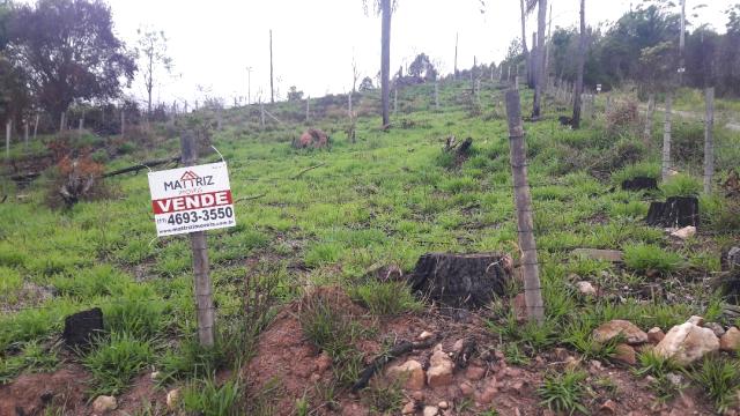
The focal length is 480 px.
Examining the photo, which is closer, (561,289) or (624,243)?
(561,289)

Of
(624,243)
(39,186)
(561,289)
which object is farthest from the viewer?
(39,186)

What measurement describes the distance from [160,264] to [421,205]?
4.00m

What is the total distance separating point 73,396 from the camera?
3238 mm

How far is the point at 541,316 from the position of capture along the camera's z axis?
332 cm

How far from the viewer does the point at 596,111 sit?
52.3ft

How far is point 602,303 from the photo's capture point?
11.7 feet

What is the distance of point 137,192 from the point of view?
10.9 meters

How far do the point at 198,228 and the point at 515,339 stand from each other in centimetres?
227

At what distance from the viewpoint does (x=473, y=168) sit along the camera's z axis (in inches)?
392

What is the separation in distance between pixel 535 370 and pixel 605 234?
8.63 ft

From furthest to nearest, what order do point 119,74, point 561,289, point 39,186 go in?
point 119,74 > point 39,186 > point 561,289

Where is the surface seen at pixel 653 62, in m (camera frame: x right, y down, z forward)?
(9.05, -4.63, 15.41)

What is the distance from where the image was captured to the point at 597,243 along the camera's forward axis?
4.91 m

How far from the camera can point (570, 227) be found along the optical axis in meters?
5.78

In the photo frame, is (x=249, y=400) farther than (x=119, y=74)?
No

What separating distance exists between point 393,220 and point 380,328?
3576mm

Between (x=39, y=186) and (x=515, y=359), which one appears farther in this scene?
(x=39, y=186)

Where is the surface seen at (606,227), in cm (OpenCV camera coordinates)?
(270, 22, 552)

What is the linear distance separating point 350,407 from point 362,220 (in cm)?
431

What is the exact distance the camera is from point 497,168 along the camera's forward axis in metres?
9.78

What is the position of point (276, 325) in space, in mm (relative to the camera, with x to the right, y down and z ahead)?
(-719, 906, 3732)

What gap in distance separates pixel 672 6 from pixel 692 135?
71.3ft
